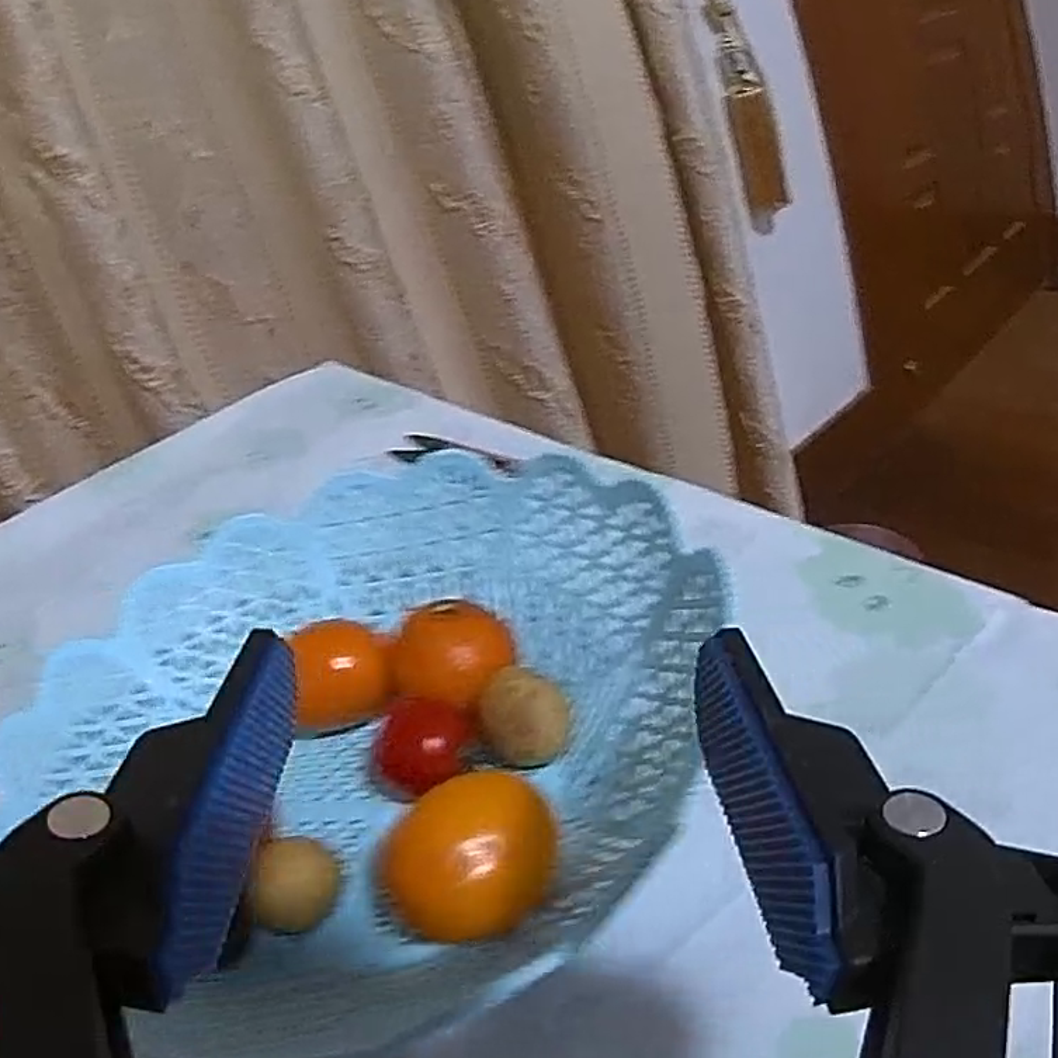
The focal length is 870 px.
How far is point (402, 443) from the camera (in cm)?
45.1
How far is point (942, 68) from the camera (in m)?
1.459
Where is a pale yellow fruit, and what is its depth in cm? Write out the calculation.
Pixel: (524, 713)
Edge pixels: (479, 716), (571, 716)
Size in pixels = 571 − 479 = 92 px
Actual size ≈ 2.4 cm
Distance = focal length × actual size ÷ size in pixels = 870 × 2.4 ÷ 92 = 22.7 cm
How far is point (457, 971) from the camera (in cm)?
15.5
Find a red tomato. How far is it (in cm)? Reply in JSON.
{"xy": [423, 738], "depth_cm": 21.5}
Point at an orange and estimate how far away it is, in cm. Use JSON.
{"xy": [469, 859], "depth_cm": 16.8}
